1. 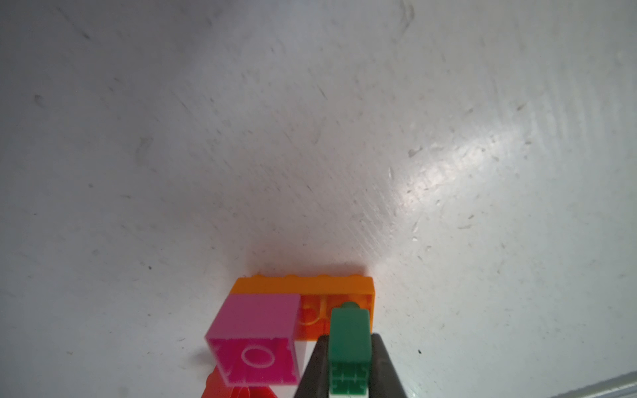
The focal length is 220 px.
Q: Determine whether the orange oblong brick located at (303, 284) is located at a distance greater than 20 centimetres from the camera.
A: No
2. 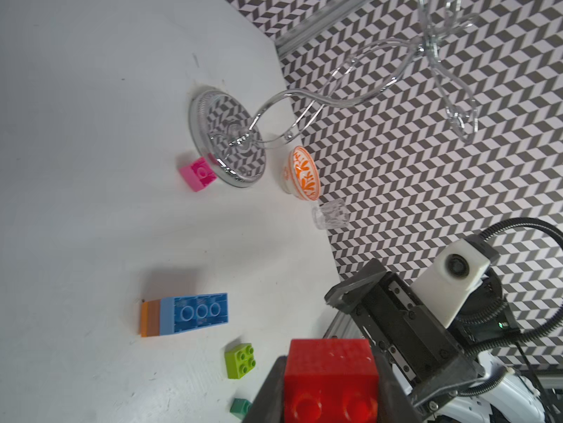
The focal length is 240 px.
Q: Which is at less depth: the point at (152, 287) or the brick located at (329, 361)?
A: The brick located at (329, 361)
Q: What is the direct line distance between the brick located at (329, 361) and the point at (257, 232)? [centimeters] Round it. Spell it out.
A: Thirty-eight centimetres
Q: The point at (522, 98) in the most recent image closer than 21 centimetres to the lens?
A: No
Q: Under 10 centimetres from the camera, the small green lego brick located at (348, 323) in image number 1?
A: Yes
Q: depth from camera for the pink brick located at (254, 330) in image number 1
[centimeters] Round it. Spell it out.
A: Eight centimetres
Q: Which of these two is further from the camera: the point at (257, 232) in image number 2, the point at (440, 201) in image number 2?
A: The point at (440, 201) in image number 2
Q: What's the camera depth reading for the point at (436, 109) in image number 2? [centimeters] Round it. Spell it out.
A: Fifty-five centimetres
